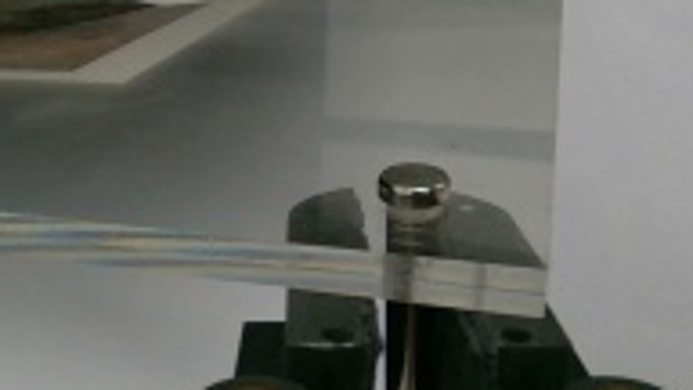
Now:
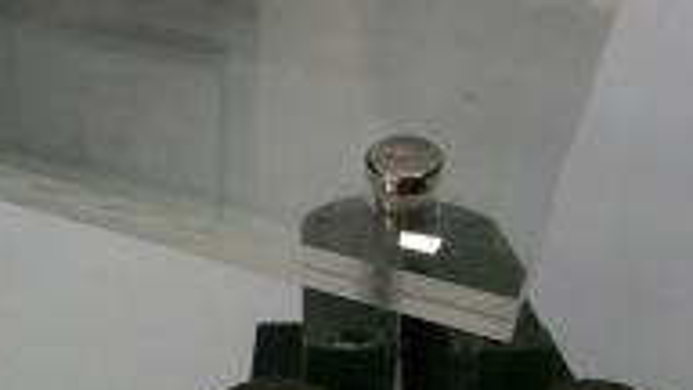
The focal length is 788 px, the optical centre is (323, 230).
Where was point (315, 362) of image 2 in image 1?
on the gripper
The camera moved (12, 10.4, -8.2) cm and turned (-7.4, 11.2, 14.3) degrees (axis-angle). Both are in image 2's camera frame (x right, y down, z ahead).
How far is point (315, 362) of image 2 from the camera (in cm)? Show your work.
In image 1: it moves with the camera, so can't triangulate
Depth ≈ 7.8 cm
